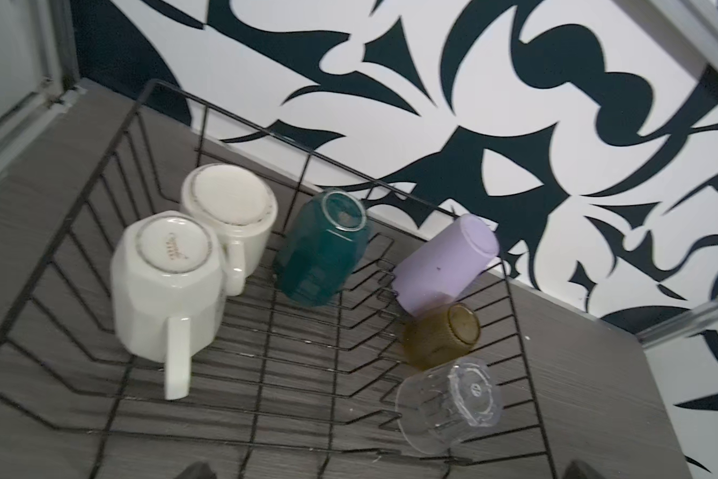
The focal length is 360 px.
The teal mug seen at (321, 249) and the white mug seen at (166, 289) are 0.141 meters apart.
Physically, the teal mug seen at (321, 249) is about 0.127 meters in length.
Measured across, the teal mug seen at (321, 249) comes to 0.073 meters.
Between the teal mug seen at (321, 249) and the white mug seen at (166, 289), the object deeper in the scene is the teal mug.
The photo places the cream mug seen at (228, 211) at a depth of 0.314 meters.
